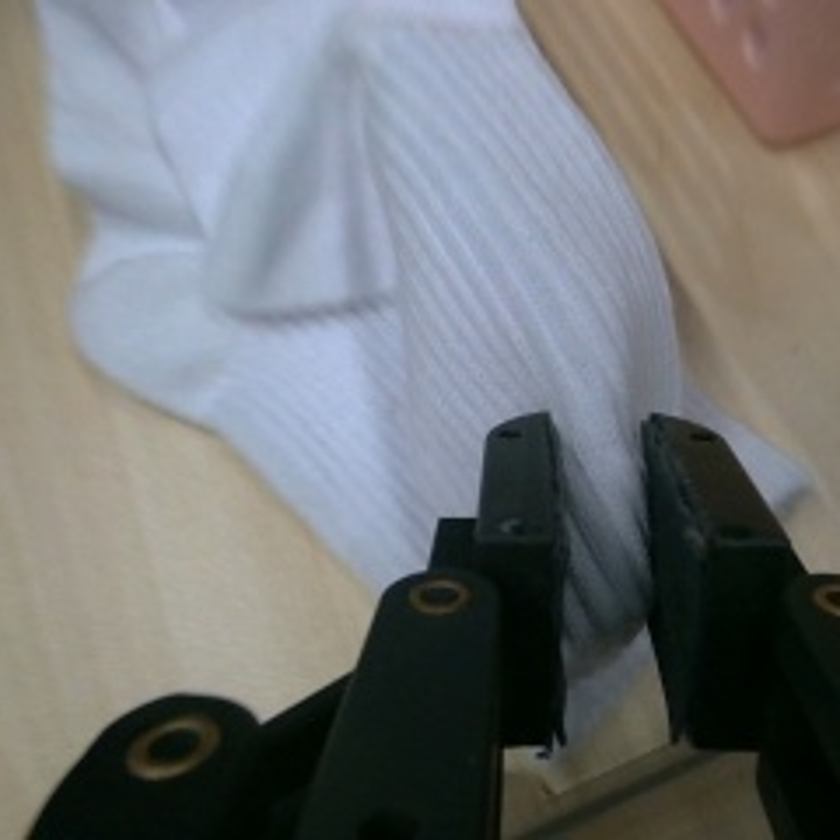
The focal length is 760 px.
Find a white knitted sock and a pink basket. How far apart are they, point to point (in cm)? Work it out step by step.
White knitted sock: at (372, 274), depth ≈ 15.7 cm
Pink basket: at (817, 61), depth ≈ 15.0 cm
Offset in the image plane ≈ 9.8 cm
Depth offset = 15.7 - 15.0 = 0.7 cm
Straight-line distance = sqrt(offset in the image plane^2 + depth offset^2) = sqrt(9.8^2 + 0.7^2) = 9.8 cm
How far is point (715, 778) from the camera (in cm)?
12.1
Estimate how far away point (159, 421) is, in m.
0.15
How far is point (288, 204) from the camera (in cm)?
16.5
